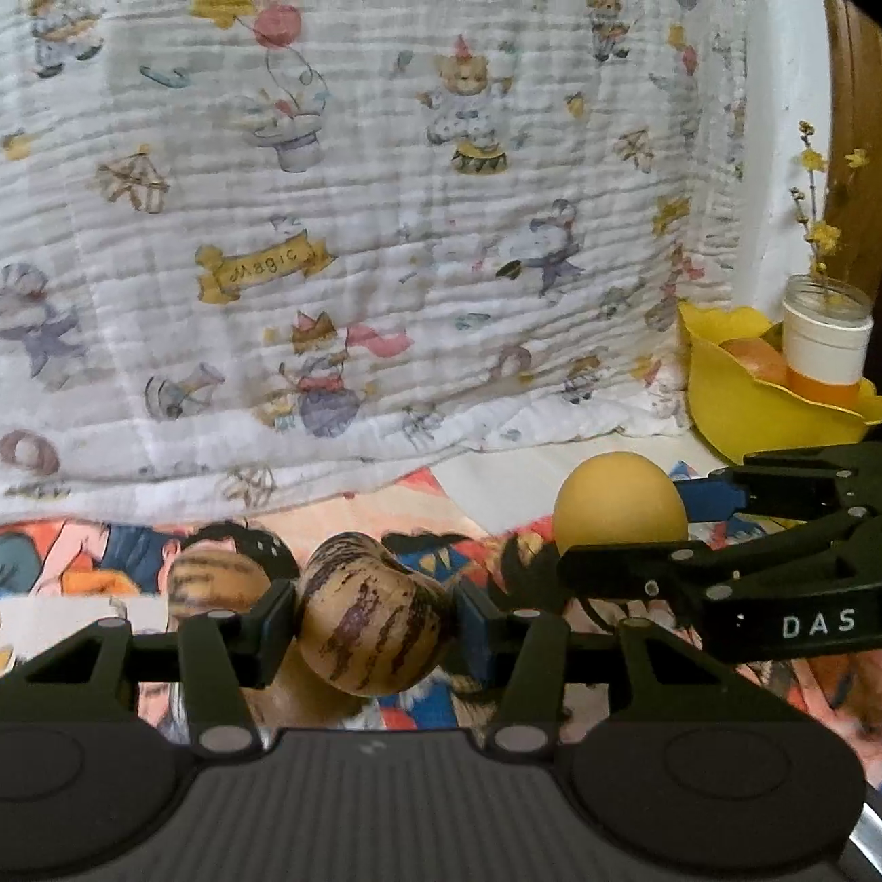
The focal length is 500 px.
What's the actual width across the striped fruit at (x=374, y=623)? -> Close to 1.8 in.
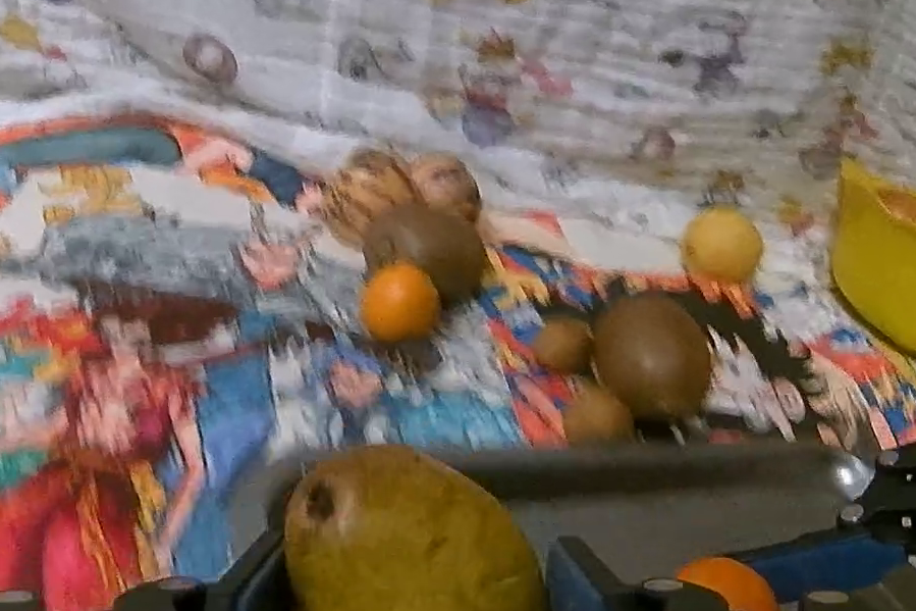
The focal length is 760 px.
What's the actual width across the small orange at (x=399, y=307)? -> Close to 1.4 in.
